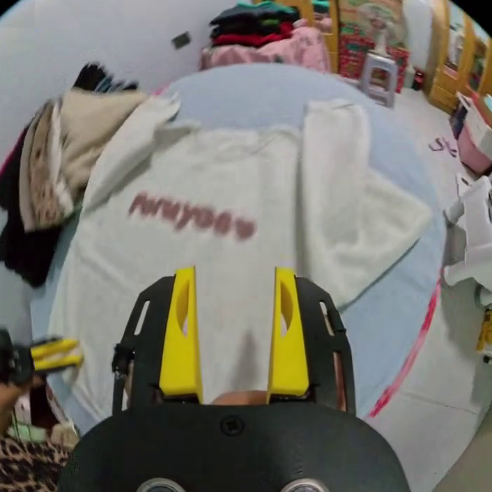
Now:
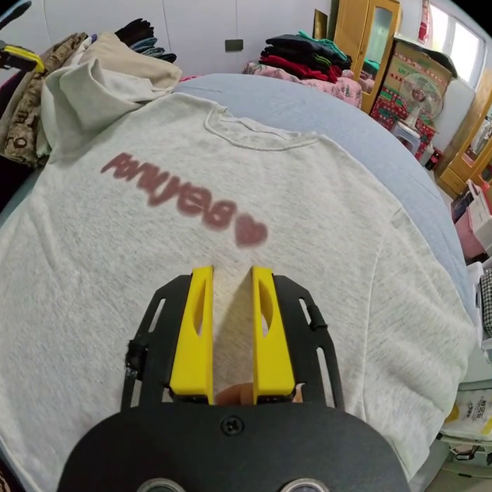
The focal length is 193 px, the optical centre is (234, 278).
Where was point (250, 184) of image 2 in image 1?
[238, 192]
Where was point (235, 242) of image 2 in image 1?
[238, 242]
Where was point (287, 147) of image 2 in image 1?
[255, 150]
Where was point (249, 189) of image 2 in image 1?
[238, 197]
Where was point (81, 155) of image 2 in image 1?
[103, 203]
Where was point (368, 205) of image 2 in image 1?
[327, 178]
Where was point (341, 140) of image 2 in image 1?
[302, 118]
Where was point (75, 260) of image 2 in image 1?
[142, 281]
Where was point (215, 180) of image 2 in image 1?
[213, 195]
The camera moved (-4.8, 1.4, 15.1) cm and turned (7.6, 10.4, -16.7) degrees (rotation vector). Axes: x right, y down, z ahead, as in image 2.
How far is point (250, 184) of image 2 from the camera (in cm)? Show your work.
Match in image 1: (238, 192)
Lens distortion: too large to triangulate
Depth by eye ≈ 30.4 cm
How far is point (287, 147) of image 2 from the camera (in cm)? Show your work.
Match in image 1: (255, 150)
Lens distortion: too large to triangulate
Depth by eye ≈ 34.4 cm
